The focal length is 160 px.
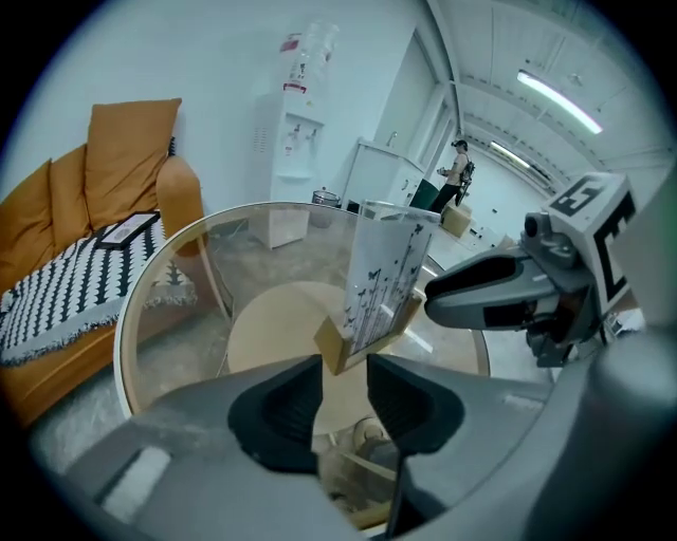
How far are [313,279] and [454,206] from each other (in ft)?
11.57

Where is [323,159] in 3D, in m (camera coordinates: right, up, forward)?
(-0.156, 0.912, 1.106)

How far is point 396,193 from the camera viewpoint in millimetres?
1442

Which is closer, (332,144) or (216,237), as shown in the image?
(216,237)

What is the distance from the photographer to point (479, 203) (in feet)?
11.86

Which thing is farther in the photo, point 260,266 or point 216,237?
point 260,266

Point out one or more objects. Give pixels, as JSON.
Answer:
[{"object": "person", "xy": [458, 174]}]

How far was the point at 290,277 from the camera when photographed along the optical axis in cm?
51.1

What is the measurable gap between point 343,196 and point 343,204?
0.09 meters

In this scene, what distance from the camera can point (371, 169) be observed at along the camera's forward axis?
51.46 inches

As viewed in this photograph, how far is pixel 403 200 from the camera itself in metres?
1.71

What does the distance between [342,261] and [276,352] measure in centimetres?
33.5

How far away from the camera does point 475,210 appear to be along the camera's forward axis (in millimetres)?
3785

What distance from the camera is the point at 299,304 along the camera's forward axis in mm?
474

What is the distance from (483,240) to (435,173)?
2494mm

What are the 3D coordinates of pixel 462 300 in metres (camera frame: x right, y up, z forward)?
(0.084, -0.019, 0.096)

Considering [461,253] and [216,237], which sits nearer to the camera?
[216,237]

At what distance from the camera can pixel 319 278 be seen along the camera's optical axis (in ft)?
1.80
